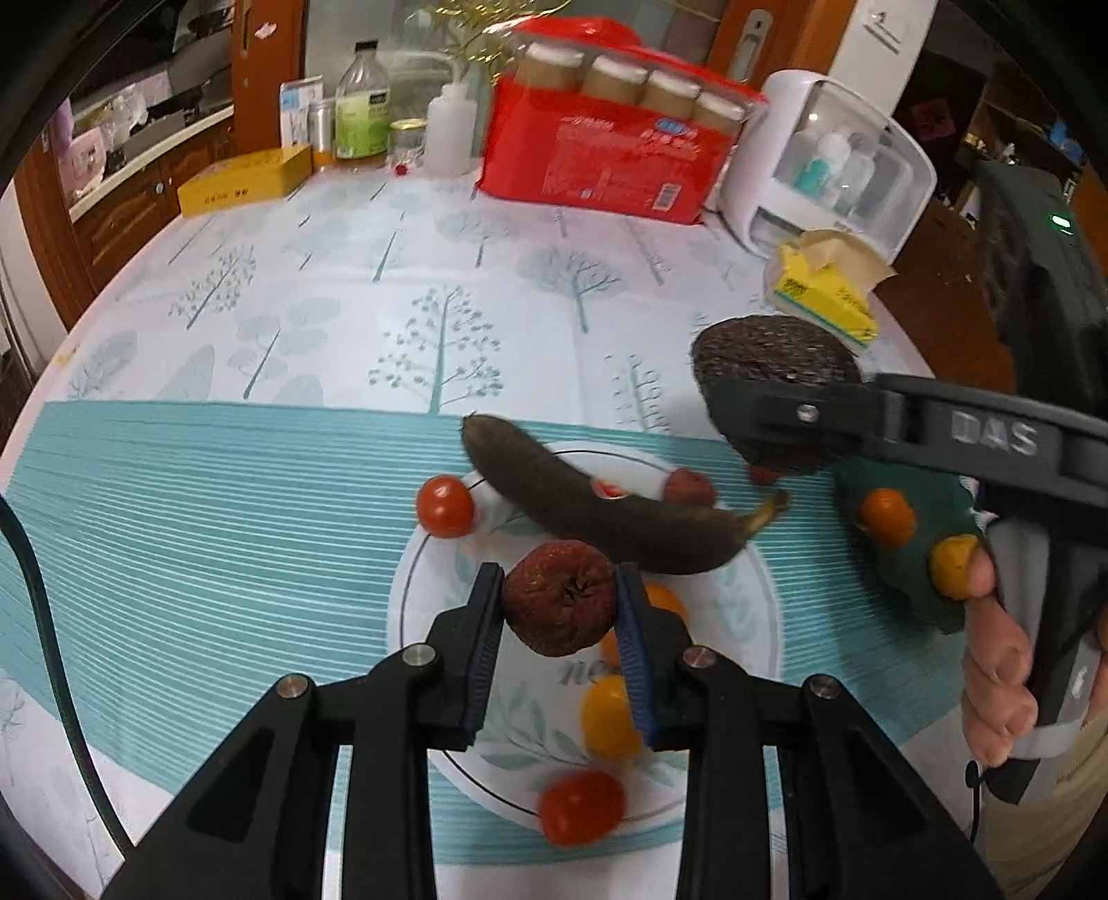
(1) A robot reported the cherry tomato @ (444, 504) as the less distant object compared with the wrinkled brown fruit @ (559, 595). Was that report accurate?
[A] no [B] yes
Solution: A
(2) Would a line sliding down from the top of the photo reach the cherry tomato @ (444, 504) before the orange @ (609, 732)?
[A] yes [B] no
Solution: A
